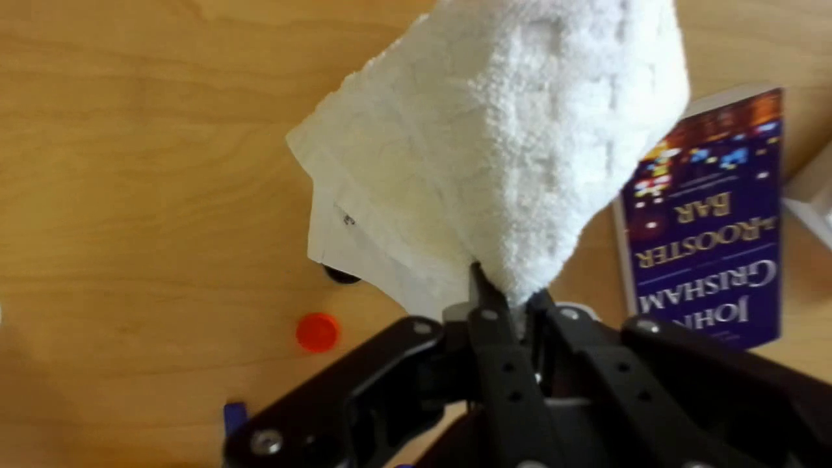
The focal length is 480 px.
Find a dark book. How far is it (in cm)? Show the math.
Location: (708, 228)
Endpoints: (617, 217), (780, 218)
Size in the image = √((780 - 617)² + (218 - 217)²) = 163 px
Actual size ≈ 12.3 cm
Distance from the camera = focal length · actual size / size in the image = 480 · 12.3 / 163 = 36.2 cm
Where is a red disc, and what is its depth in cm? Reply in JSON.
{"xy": [318, 331], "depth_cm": 36.7}
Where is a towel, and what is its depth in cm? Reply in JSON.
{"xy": [520, 130], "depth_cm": 13.5}
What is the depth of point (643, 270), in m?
0.357
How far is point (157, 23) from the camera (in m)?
0.283
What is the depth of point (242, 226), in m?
0.329
